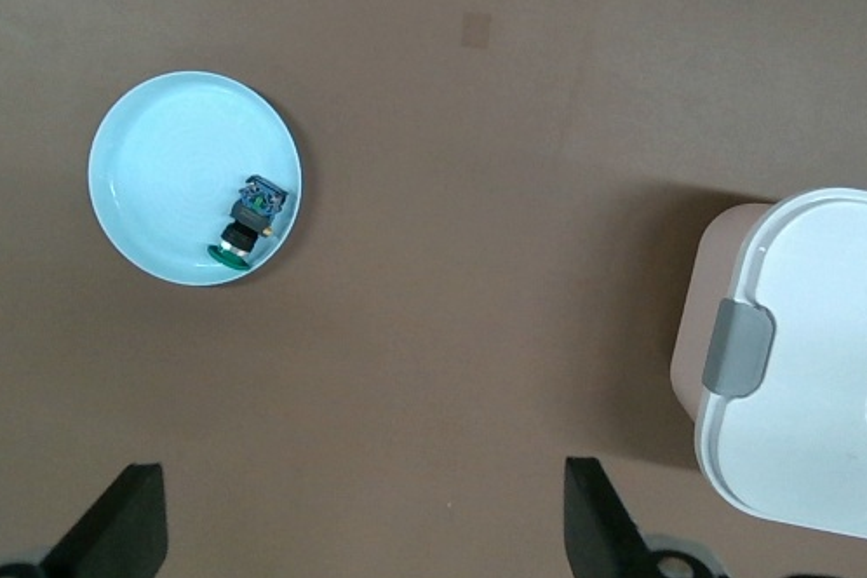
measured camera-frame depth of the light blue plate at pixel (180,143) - 59 cm
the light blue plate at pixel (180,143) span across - 18 cm
